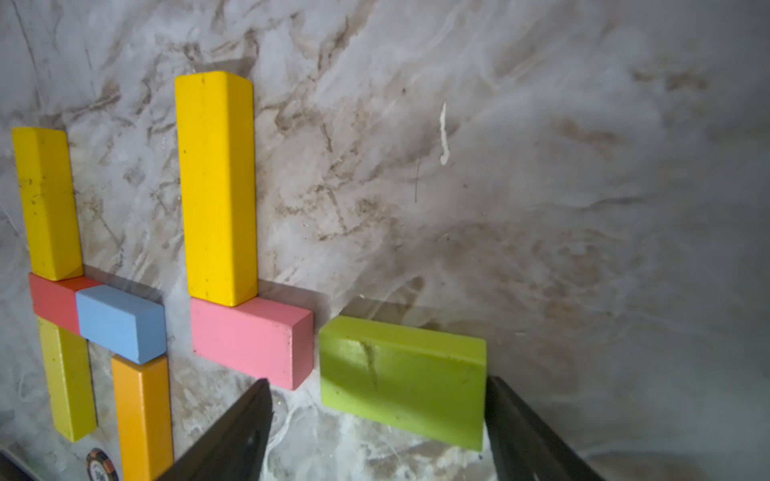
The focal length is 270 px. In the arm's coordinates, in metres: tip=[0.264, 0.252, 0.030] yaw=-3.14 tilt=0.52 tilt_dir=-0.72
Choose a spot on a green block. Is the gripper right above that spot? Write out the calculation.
Green block: pixel (402, 375)
Where the gripper would land: (381, 392)
Error right in the picture ≈ 0.008 m
Error up in the picture ≈ 0.008 m
Picture right, in the arm's axes = (cos(yaw), sin(yaw)) = (cos(-3.14), sin(-3.14)) = (-1.000, -0.002)
Picture up, in the arm's axes = (-sin(yaw), cos(yaw)) = (0.002, -1.000)
Move = error right × picture right + error up × picture up = 0.008 × (-1.000, -0.002) + 0.008 × (0.002, -1.000) = (-0.008, -0.008) m
New position = tip + move = (0.264, 0.252) + (-0.008, -0.008) = (0.256, 0.244) m
Length of the move = √((-0.008)² + (-0.008)²) = 0.011 m
Lined up (within 0.02 m)? 0.011 < 0.02, so yes
